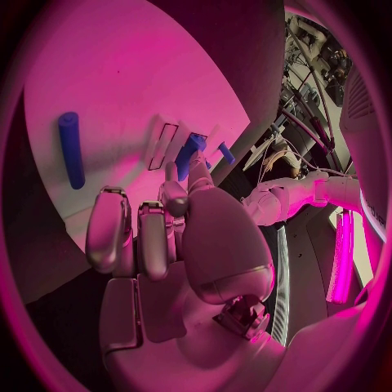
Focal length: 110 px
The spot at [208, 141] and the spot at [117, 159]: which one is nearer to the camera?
The spot at [117, 159]
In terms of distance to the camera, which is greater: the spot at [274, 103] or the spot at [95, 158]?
The spot at [274, 103]
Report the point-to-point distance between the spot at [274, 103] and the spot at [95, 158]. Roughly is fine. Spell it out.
Twenty inches
